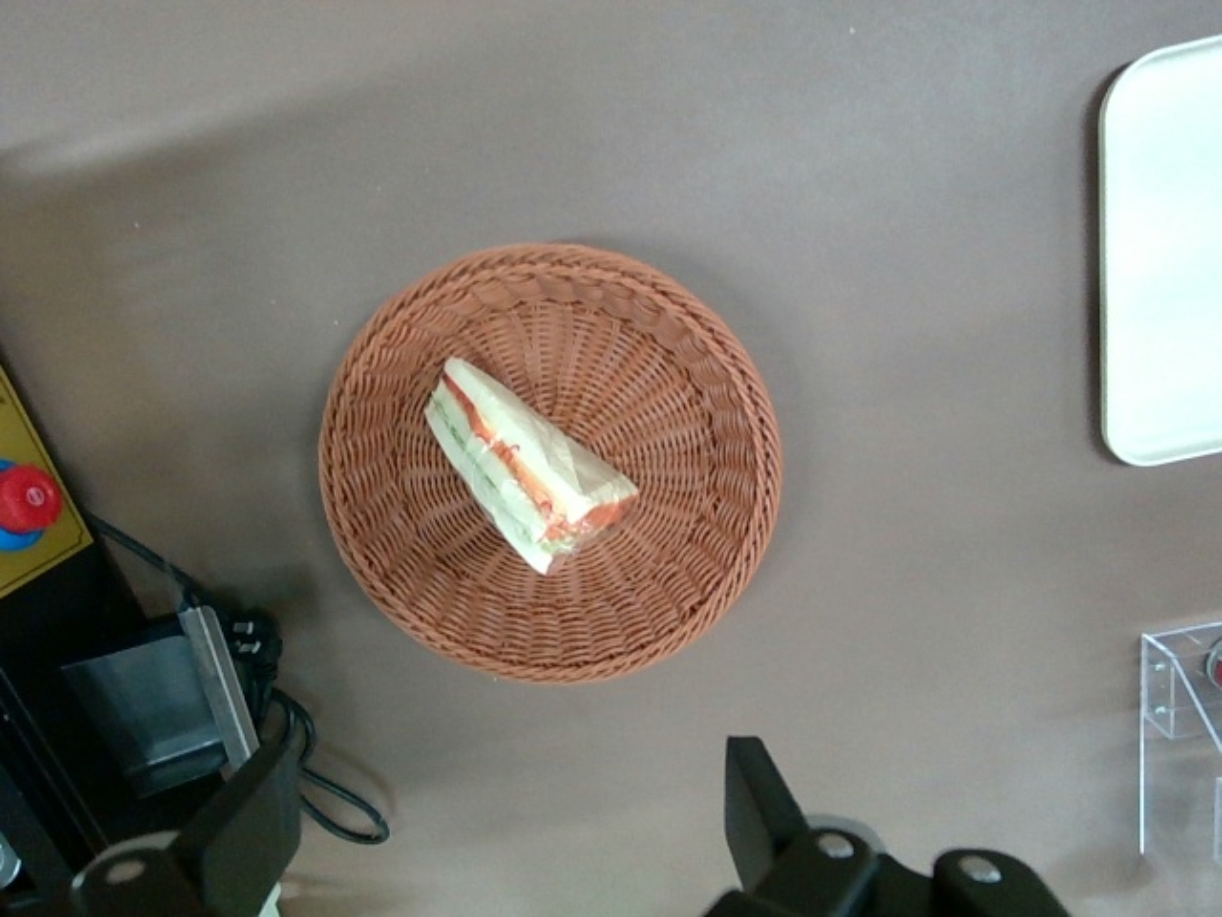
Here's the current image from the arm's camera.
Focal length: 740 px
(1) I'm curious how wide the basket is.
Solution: 29.3 cm
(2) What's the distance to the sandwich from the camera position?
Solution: 44.0 cm
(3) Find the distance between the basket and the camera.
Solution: 47.6 cm
